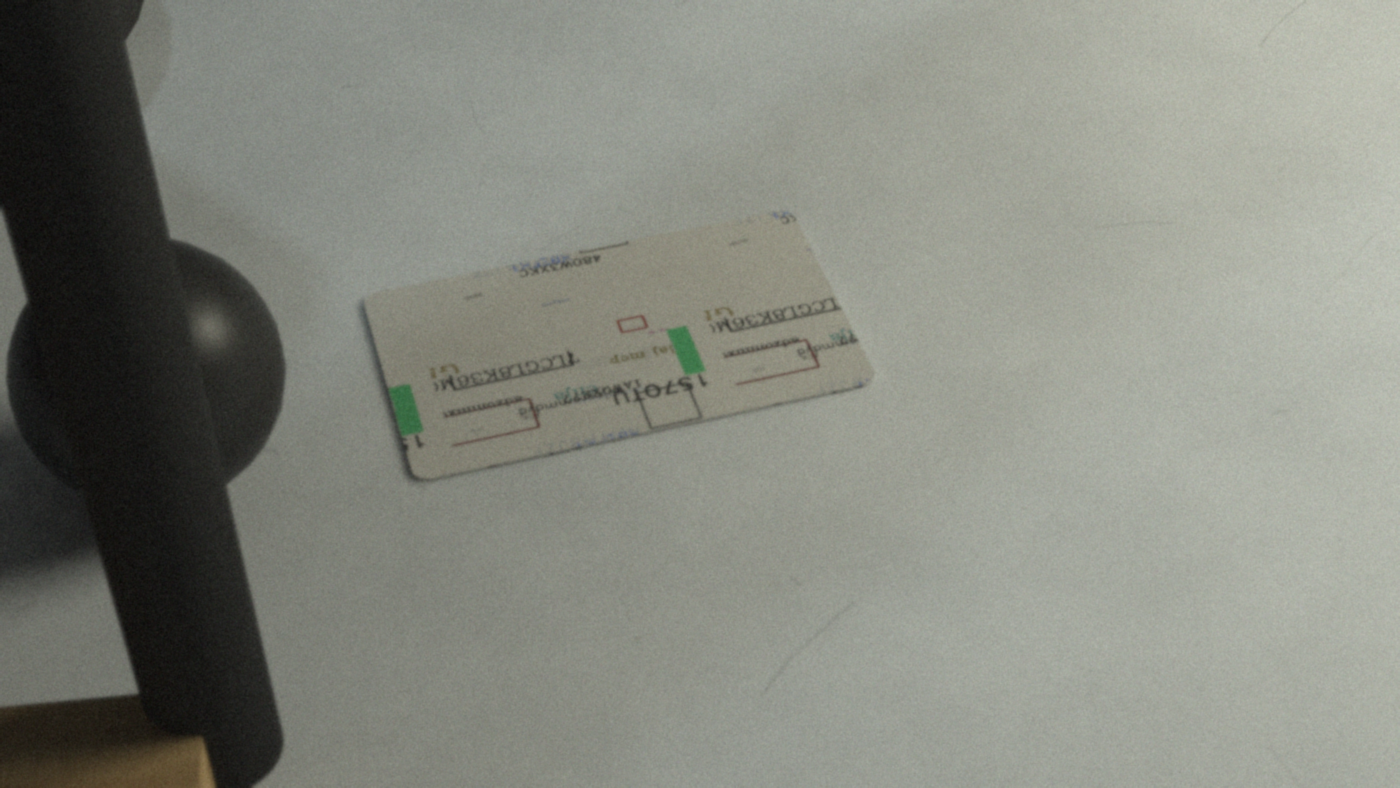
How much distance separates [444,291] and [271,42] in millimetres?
99

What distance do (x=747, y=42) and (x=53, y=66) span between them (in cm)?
25.8

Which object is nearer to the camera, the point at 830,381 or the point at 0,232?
the point at 830,381

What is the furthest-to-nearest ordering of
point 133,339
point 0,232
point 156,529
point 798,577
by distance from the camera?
point 0,232 → point 798,577 → point 156,529 → point 133,339

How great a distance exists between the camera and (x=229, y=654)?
1.188 ft

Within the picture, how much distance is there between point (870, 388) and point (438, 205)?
102 millimetres

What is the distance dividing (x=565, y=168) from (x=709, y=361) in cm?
6.8

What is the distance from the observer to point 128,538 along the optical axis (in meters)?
0.342

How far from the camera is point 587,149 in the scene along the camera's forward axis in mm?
502

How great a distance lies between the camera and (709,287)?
46.7 cm

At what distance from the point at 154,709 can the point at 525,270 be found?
13.5 centimetres

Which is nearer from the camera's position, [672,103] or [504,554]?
[504,554]

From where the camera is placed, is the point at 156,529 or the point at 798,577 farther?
the point at 798,577

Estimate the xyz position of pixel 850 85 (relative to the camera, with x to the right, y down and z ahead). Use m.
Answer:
(0.032, -0.065, 0.516)

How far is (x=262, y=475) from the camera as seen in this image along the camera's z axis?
43.4 centimetres

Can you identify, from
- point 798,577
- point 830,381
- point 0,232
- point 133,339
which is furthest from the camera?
point 0,232

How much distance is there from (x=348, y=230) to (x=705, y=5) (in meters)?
0.105

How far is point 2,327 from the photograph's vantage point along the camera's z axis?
466 mm

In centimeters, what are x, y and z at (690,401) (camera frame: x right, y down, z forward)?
(-0.2, 0.1, 44.3)

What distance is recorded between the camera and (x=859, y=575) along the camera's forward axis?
410 mm

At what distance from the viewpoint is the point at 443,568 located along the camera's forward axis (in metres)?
0.415

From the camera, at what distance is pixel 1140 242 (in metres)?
0.474

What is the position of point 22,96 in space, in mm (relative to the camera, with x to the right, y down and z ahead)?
(-81, -35, 291)
